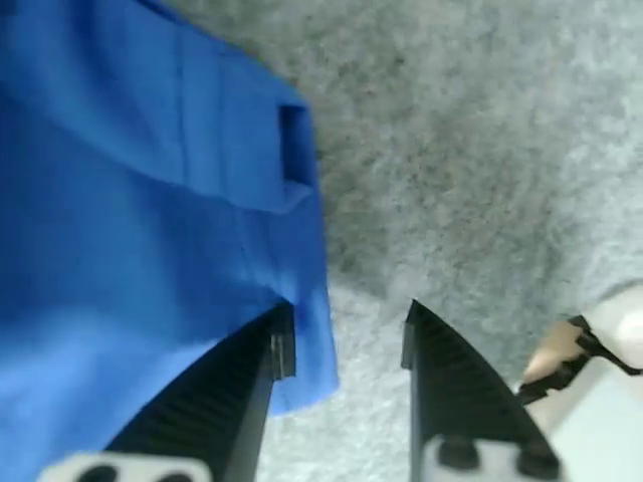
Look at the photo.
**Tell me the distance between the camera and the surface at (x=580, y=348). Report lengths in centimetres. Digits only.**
17.4

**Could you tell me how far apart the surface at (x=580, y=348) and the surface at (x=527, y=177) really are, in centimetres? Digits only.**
8.7

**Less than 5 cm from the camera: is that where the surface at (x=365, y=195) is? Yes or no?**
No

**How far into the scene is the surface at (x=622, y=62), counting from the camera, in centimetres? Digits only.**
11.6

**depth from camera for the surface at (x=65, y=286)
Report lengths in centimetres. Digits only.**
10.4

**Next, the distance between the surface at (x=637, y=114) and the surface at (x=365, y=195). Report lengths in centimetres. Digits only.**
8.0

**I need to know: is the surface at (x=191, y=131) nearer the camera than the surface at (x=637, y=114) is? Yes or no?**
Yes

